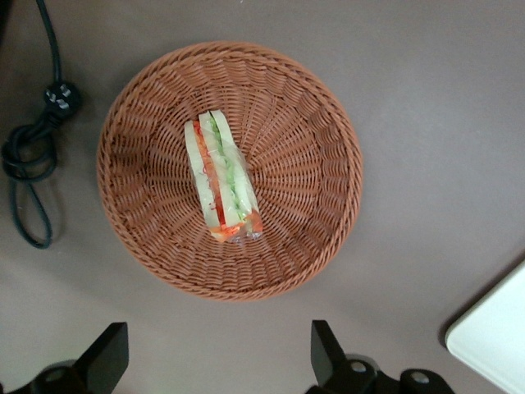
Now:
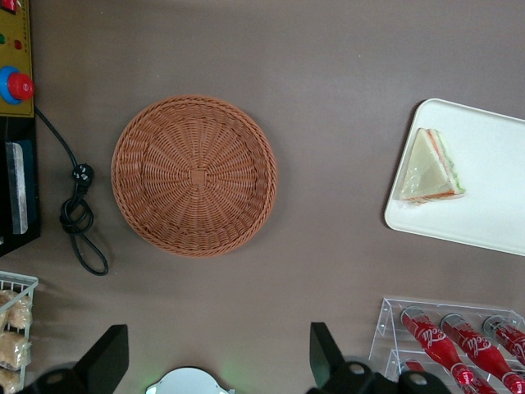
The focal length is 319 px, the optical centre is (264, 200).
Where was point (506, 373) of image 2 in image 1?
out of view
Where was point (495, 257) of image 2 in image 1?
out of view
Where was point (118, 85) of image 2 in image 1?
out of view
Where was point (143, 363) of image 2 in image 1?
hidden
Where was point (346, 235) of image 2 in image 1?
[386, 333]
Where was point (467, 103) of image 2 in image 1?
out of view
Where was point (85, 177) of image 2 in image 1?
[64, 105]
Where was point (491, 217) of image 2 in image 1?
out of view
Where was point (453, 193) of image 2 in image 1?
out of view
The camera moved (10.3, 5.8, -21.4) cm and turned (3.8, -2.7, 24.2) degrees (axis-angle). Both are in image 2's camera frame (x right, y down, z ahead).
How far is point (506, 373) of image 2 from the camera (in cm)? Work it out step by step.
In image 1: out of view, so can't triangulate
Depth ~ 56.1 cm
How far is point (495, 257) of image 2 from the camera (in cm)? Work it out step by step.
In image 1: out of view, so can't triangulate
Depth ~ 68.5 cm
